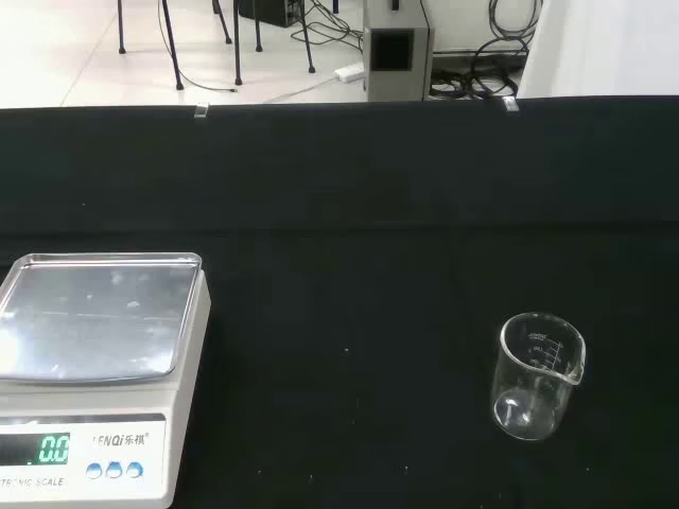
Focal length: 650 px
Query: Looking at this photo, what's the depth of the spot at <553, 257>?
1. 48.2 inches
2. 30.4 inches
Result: 2
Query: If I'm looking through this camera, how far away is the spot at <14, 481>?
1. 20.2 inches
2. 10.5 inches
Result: 1
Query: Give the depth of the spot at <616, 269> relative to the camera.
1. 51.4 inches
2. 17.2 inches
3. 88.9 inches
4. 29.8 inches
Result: 4
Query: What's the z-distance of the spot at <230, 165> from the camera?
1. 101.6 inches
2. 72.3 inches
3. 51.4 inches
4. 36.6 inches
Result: 4
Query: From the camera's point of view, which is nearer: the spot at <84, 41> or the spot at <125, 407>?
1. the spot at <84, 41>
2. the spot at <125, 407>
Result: 2
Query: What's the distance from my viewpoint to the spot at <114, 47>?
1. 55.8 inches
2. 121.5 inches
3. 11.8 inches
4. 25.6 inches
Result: 2
